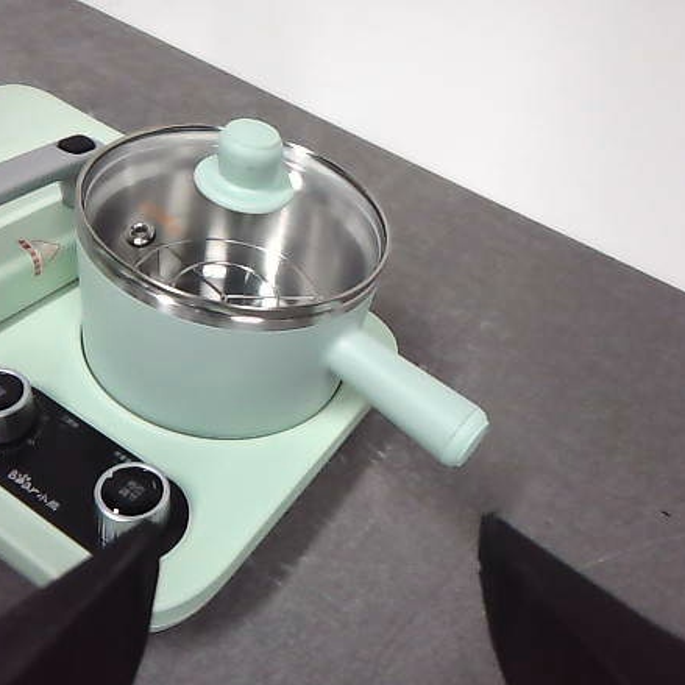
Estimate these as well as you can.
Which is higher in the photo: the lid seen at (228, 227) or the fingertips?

the lid seen at (228, 227)

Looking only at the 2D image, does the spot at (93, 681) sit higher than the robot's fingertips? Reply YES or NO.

NO

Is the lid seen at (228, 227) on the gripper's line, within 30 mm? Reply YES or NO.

NO

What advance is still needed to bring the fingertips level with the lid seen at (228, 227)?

10 in

